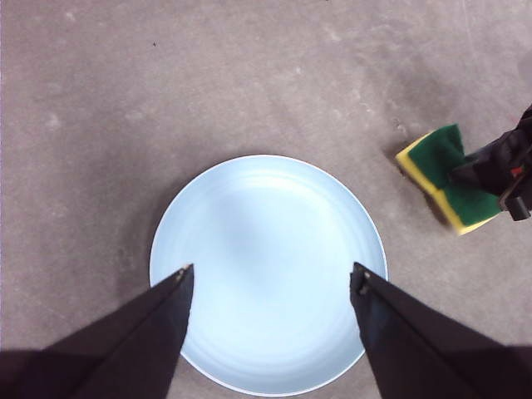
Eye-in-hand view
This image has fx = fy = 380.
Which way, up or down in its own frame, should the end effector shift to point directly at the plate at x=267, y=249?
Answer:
down
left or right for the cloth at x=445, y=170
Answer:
right
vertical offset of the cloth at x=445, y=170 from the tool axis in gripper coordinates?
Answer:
down by 3.5 cm
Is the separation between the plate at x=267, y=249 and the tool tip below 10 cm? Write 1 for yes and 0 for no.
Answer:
0
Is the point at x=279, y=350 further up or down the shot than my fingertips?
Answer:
down
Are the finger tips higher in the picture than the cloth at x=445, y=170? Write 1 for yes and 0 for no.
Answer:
0
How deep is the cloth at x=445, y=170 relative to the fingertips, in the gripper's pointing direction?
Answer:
~25.4 cm
